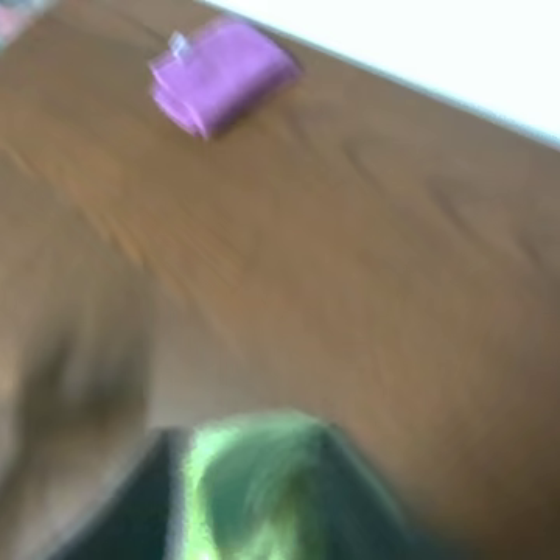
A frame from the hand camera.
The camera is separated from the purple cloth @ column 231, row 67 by 61 cm.
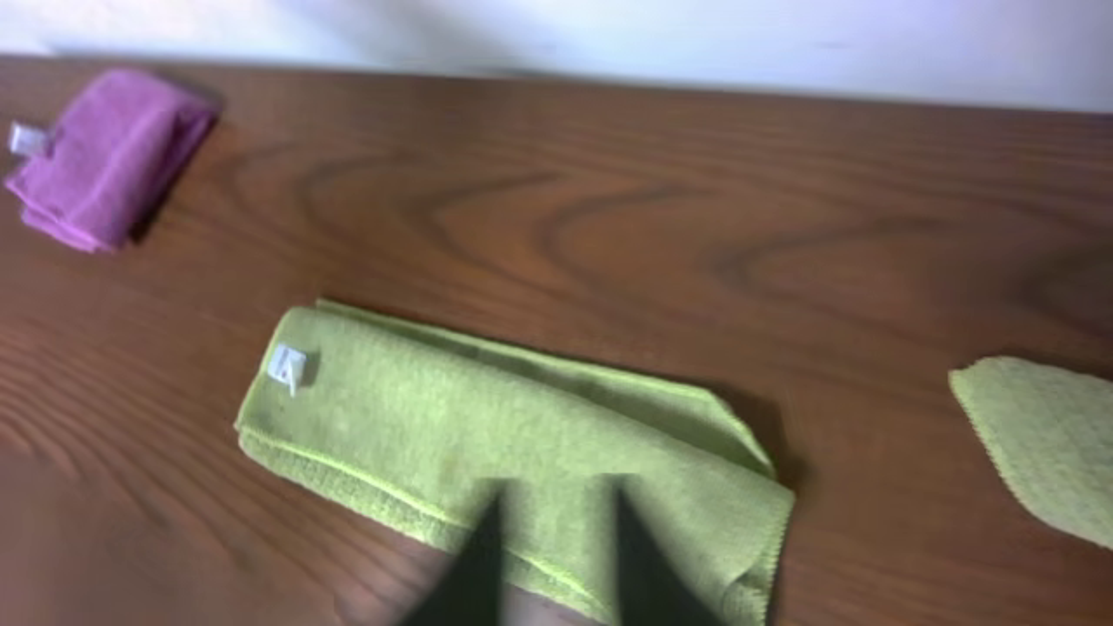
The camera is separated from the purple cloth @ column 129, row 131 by 45 cm.
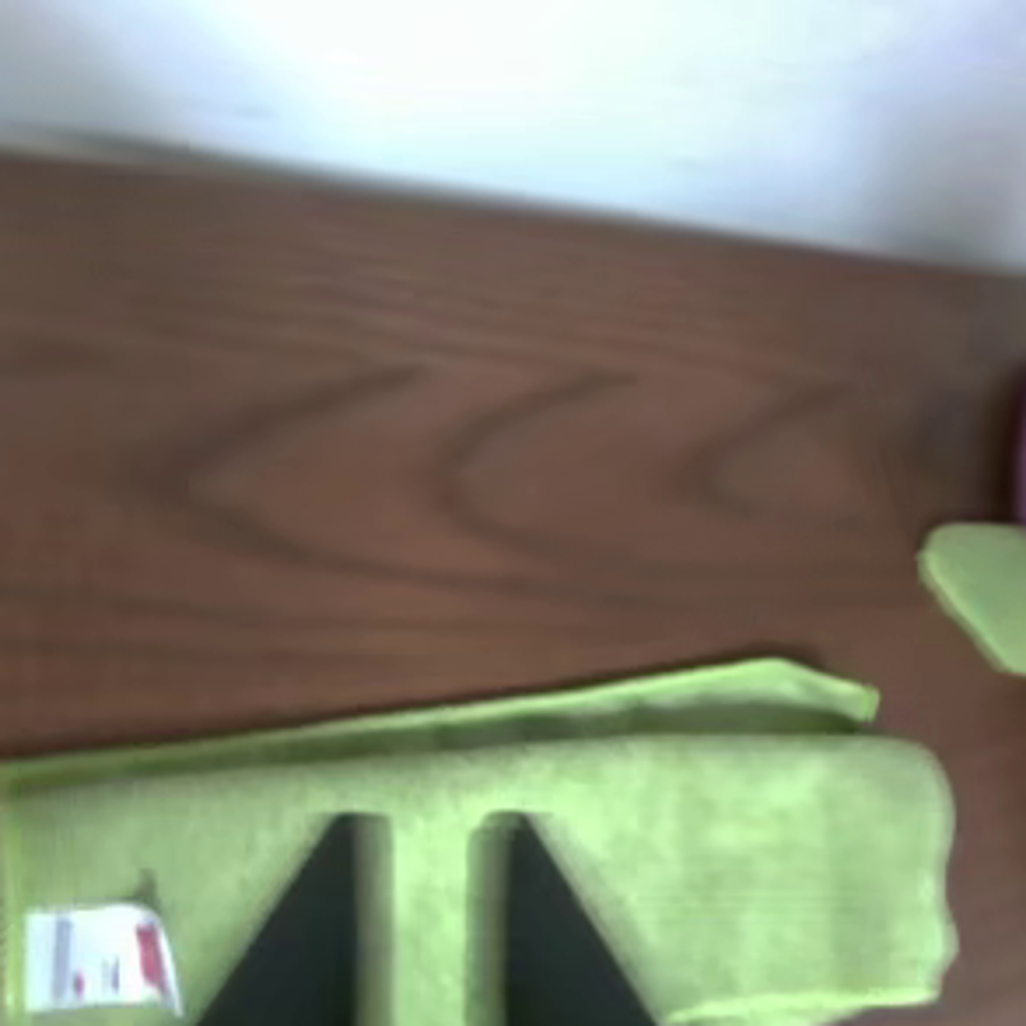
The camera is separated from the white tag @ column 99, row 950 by 26 cm.
